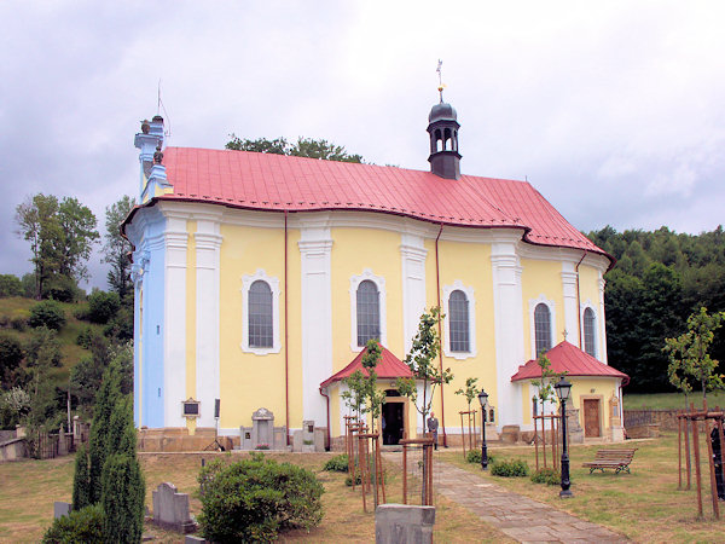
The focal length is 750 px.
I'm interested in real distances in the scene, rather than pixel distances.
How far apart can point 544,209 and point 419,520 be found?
28.6m

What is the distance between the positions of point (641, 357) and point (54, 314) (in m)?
48.4

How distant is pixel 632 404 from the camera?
50.2 meters

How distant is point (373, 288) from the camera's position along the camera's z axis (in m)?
28.2

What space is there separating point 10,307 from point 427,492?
65.3 meters

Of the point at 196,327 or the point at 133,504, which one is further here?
the point at 196,327

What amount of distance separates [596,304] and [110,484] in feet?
89.8

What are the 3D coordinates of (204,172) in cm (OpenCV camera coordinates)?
(-602, -380, 2850)

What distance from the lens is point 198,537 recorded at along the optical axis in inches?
499

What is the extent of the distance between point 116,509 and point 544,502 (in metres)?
8.35

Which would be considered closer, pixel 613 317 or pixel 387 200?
pixel 387 200

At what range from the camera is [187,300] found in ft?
85.3

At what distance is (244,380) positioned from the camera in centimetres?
2630

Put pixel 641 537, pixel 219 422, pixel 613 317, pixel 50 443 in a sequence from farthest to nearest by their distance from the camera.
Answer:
pixel 613 317 → pixel 50 443 → pixel 219 422 → pixel 641 537

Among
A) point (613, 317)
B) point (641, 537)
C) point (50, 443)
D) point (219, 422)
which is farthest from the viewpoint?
point (613, 317)

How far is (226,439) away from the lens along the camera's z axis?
25.4 m

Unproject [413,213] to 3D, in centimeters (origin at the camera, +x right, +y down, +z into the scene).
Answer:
(200, -229, 2916)

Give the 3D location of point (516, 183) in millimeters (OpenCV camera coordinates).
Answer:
(7579, -4369, 36750)

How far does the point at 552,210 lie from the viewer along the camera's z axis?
36.0m

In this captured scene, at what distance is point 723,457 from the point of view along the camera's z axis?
44.4 ft

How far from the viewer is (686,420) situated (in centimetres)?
1434

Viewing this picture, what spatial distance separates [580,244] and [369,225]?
1113cm
